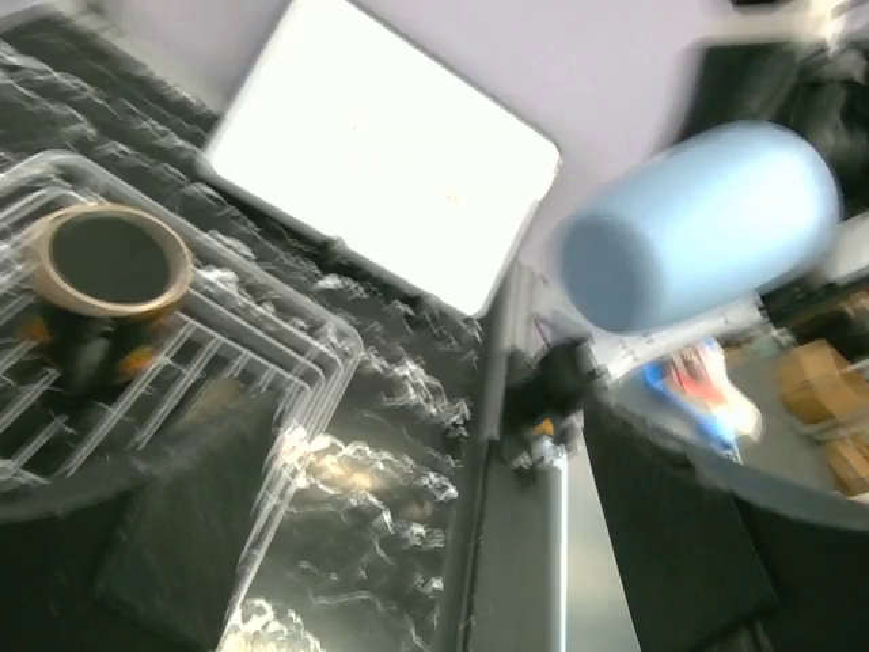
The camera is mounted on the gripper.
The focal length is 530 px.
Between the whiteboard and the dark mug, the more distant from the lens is the whiteboard.
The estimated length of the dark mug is 15.6 cm.
